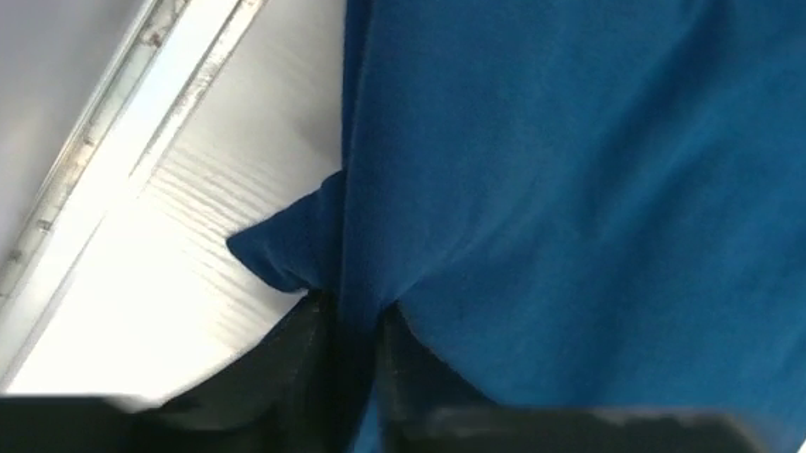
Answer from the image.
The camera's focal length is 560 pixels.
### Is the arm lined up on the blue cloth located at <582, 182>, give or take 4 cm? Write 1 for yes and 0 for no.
0

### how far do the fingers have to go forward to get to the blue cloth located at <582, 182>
4.7 cm

